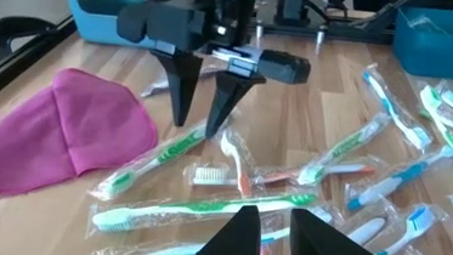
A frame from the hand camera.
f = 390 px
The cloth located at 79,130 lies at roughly 42.4 cm from the camera.
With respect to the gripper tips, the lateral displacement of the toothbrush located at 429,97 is 21.3 cm to the right.
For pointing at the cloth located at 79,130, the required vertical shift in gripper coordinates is down.
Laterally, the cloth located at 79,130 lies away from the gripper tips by 18.4 cm to the left.
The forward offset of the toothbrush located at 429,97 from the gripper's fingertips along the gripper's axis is 36.5 cm.
